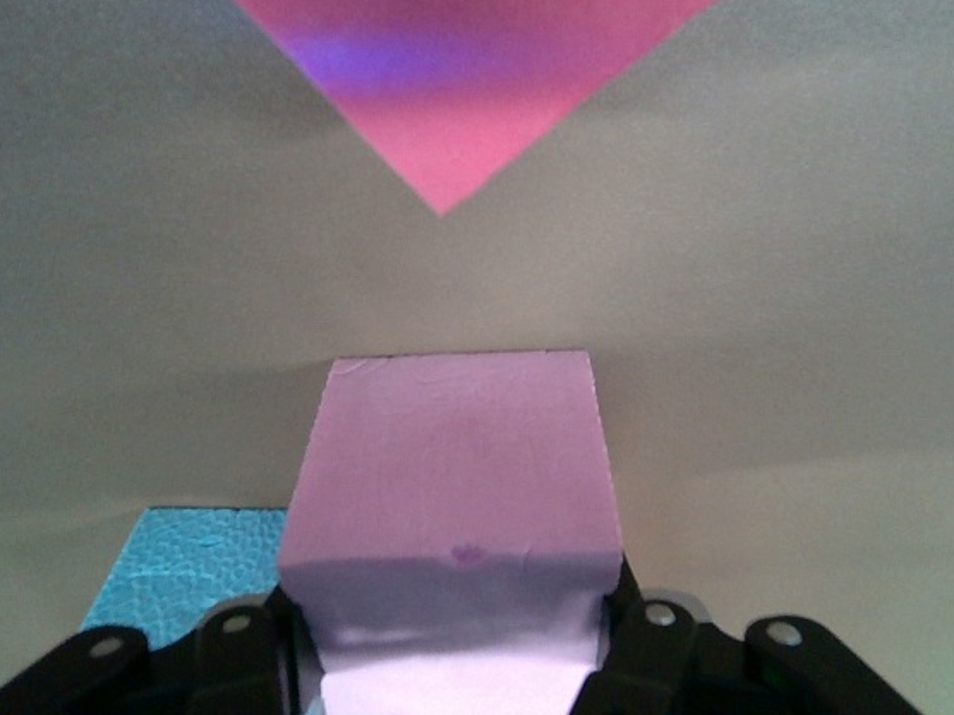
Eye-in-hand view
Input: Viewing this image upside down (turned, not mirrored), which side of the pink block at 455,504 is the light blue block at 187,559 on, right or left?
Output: right
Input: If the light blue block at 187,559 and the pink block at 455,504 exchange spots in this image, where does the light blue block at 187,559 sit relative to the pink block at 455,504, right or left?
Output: right
